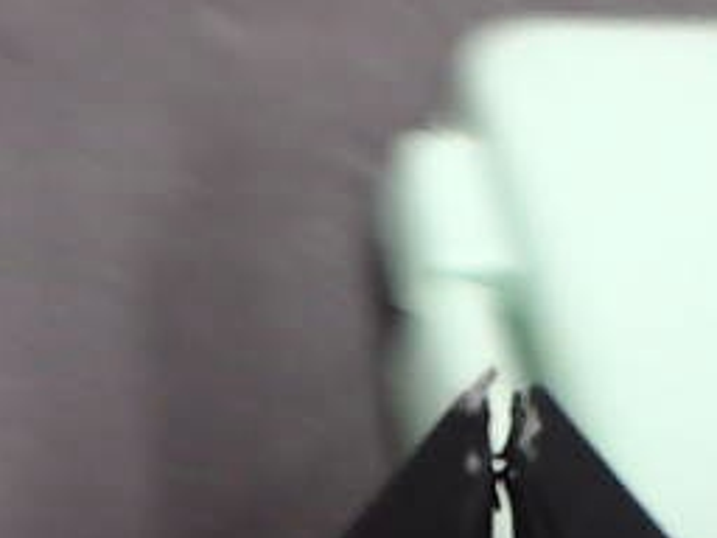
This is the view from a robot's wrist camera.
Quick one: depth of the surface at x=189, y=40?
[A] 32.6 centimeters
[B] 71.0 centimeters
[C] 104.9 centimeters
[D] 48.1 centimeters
D
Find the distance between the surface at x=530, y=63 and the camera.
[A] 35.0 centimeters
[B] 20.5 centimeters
A
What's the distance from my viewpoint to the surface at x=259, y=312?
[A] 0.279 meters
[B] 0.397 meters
B
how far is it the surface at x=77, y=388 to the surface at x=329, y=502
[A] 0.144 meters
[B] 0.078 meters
B
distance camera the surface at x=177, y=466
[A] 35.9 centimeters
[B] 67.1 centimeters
A
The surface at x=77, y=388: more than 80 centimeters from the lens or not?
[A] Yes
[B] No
B
